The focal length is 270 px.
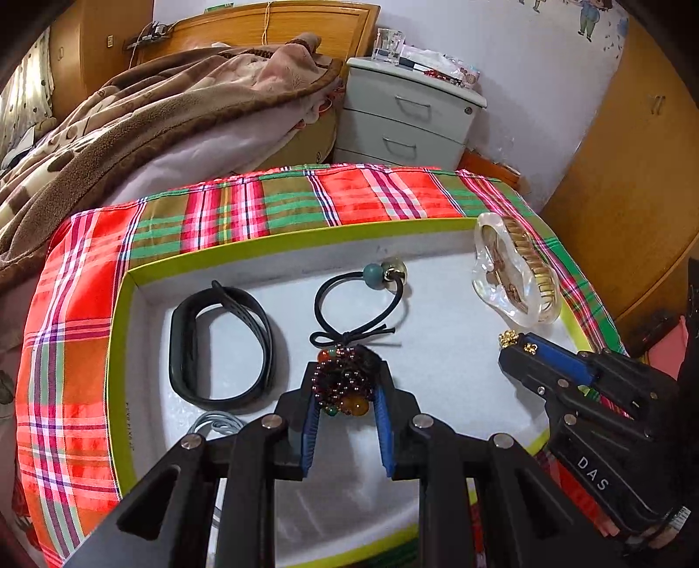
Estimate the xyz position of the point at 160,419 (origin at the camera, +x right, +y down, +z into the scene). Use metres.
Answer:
(-0.091, 0.059, 0.100)

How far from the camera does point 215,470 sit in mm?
62

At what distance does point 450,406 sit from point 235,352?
0.385ft

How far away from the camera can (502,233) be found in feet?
0.504

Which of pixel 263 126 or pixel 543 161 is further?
pixel 543 161

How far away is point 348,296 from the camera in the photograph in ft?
0.520

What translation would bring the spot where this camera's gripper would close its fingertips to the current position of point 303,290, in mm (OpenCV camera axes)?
(-24, -40, 25)

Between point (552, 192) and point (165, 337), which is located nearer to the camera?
point (165, 337)

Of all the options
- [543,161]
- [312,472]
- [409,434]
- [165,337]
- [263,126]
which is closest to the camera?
[409,434]

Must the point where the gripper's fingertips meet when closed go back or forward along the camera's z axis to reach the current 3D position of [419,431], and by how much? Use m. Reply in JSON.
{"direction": "back", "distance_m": 0.059}

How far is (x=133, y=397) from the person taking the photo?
0.092 m

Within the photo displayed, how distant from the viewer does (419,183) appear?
245mm

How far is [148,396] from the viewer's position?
10.3 cm

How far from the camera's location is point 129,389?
9.1 cm

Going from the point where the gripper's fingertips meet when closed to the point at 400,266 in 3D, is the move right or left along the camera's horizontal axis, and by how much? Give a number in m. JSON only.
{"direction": "right", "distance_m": 0.033}

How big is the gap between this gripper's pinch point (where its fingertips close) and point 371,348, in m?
0.020

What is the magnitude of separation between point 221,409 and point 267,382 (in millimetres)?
25

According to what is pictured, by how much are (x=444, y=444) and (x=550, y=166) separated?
1.402 metres

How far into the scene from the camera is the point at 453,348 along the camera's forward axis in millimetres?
150

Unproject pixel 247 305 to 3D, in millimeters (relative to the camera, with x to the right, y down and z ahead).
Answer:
(-49, 2, 127)

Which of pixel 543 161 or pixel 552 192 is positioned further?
pixel 552 192

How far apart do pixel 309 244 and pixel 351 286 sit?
3.7cm

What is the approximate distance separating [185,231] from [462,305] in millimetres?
202

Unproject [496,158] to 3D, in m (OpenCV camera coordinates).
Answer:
(0.634, -0.600, 0.889)

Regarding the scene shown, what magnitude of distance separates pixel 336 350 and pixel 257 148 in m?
0.449

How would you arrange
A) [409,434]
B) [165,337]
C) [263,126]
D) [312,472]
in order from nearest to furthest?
[409,434], [312,472], [165,337], [263,126]

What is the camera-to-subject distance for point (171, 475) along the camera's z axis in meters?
0.050
